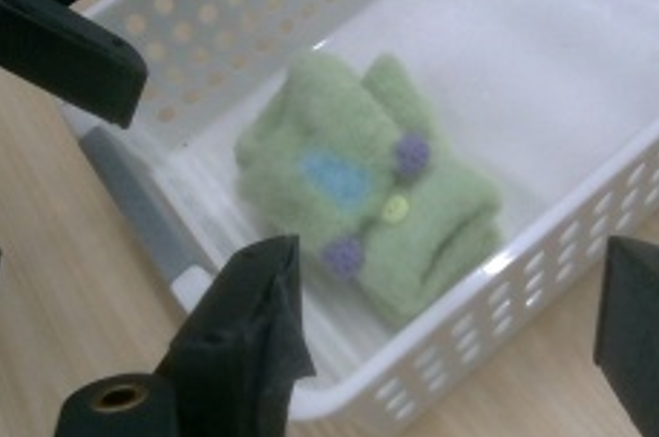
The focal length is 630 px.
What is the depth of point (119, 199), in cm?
20.7
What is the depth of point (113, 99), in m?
0.176
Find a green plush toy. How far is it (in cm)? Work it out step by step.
Location: (358, 182)
Edges: (307, 251), (431, 115)
Span in pixels = √((431 - 307)² + (251 - 115)²) = 184 px
True span ≈ 7.3 cm
Depth = focal length × true span / span in pixels = 630 × 7.3 / 184 = 25.0 cm
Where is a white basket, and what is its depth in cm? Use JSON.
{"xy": [602, 24], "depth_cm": 30.1}
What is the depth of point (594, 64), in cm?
29.0
